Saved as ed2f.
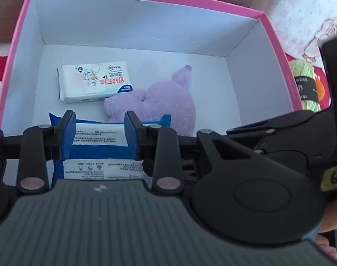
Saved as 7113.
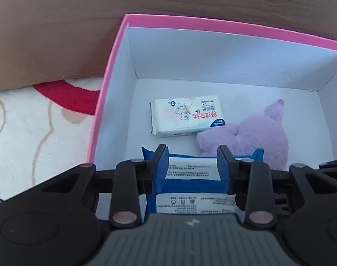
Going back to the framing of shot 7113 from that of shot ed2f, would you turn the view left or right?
Left.
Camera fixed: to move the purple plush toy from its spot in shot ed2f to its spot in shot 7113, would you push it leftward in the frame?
No.
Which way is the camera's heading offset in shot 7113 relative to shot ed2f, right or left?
Left.
